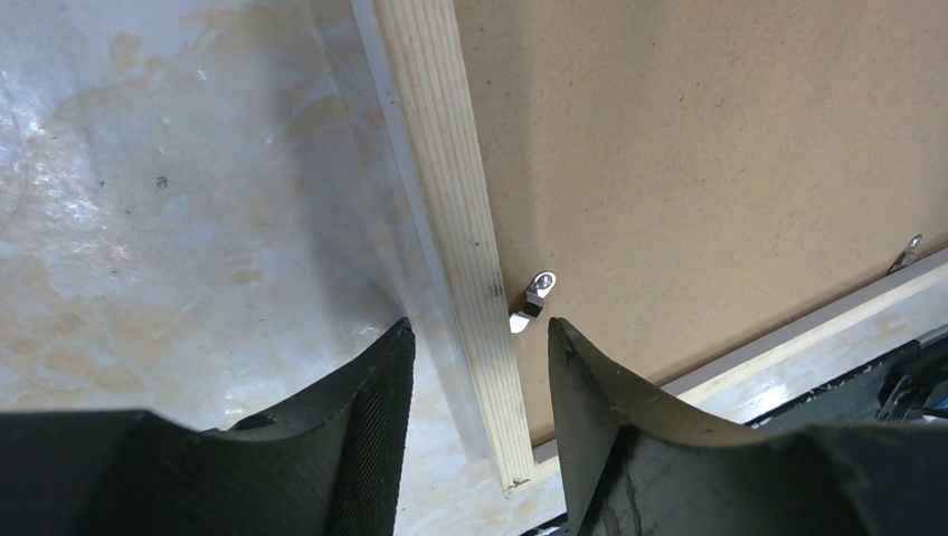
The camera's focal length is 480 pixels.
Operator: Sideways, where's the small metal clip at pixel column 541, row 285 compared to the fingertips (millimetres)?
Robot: 20 millimetres to the right, more or less.
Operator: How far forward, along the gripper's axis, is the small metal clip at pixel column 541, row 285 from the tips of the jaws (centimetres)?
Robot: 2.1 centimetres ahead.
